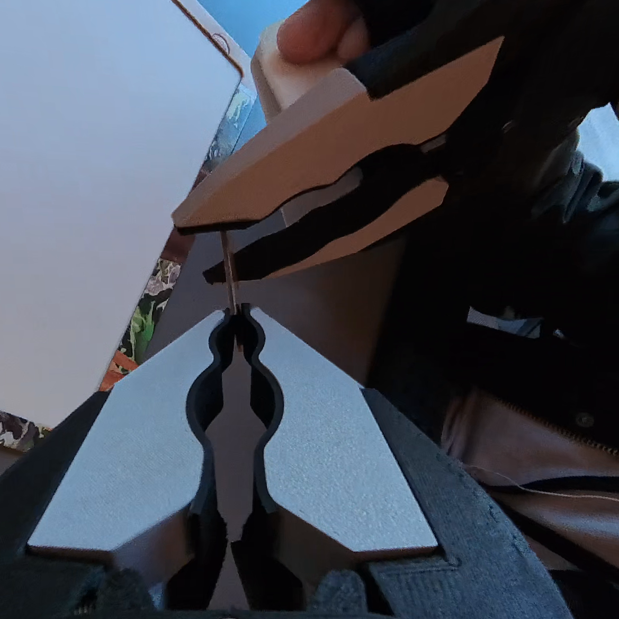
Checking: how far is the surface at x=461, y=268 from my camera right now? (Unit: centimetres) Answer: 47.4 centimetres
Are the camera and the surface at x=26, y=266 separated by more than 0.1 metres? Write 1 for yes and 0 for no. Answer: 1
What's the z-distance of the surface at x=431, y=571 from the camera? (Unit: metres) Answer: 0.062 metres
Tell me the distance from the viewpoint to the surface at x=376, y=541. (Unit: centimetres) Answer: 6.4 centimetres
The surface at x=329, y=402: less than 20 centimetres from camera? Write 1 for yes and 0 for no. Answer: 1
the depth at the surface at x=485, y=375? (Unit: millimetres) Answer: 454 millimetres
